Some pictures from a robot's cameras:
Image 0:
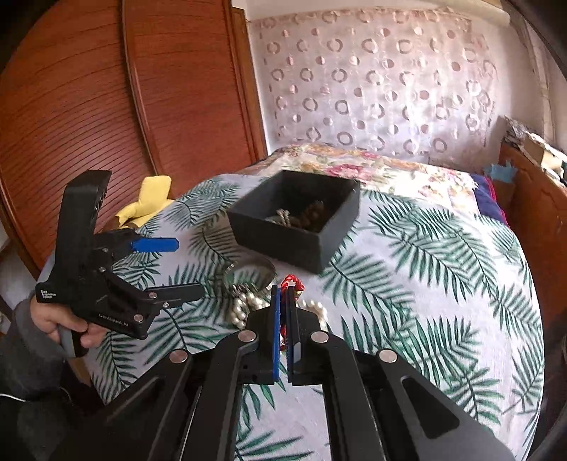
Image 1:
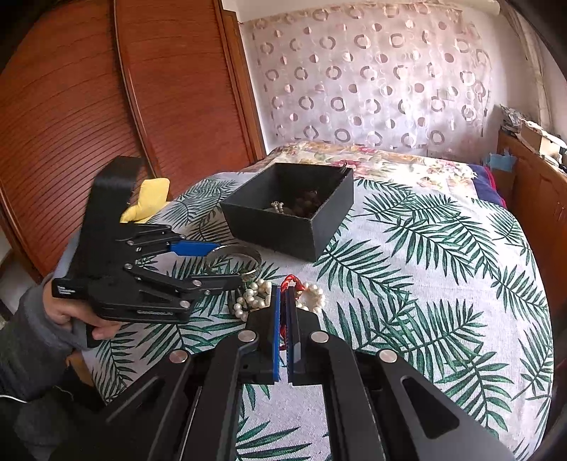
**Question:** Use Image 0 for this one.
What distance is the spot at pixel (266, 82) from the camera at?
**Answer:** ~1853 mm.

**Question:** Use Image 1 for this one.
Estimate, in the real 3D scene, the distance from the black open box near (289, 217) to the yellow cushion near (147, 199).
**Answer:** ~615 mm.

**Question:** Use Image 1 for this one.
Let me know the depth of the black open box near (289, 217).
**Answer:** ~206 mm.

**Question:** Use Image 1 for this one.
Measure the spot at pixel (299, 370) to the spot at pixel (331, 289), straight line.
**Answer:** ~138 mm.

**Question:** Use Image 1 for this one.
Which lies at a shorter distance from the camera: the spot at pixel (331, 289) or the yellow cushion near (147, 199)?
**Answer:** The spot at pixel (331, 289).

